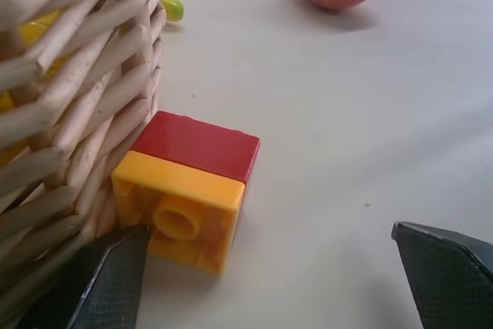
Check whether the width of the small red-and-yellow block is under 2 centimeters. nope
